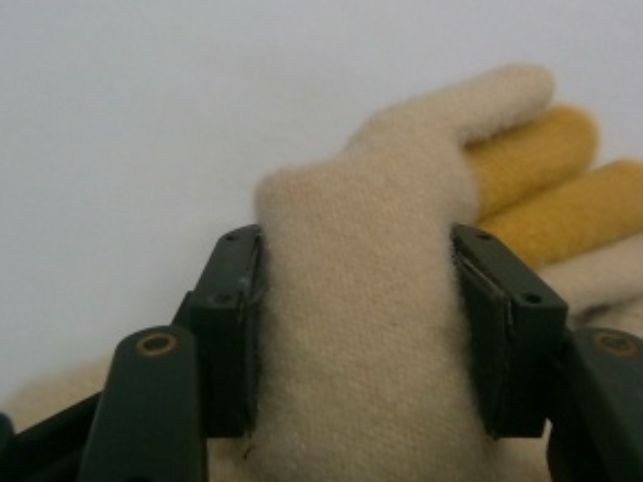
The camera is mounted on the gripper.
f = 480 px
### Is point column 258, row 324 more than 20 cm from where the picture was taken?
No

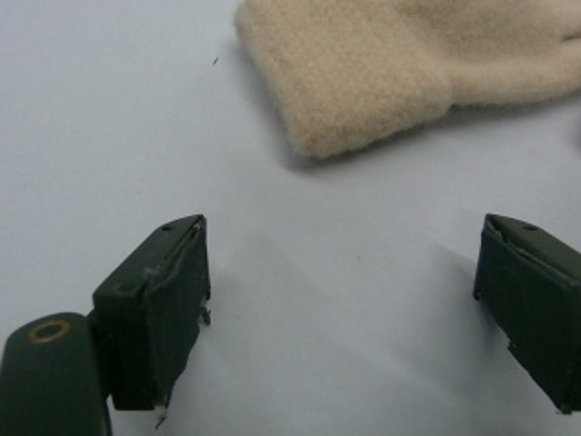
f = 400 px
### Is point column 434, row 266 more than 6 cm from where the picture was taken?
Yes

